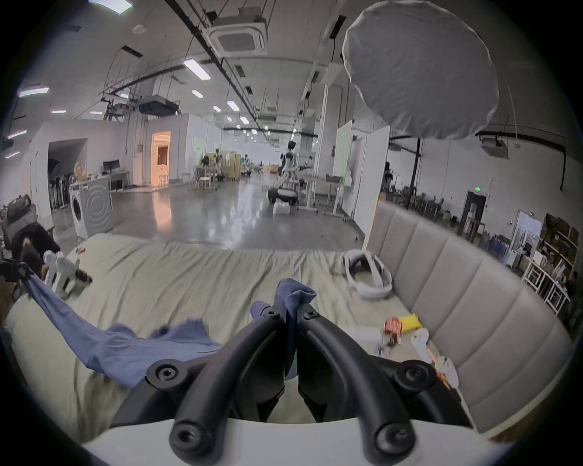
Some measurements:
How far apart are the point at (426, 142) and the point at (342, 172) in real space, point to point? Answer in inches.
approximately 229.4 in

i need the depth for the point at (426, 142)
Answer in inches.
approximately 209.9 in

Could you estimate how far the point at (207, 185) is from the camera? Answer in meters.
approximately 5.114 m

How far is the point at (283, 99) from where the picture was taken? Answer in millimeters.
approximately 5553 mm

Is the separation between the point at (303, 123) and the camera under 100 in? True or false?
false

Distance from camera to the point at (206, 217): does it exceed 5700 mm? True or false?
false

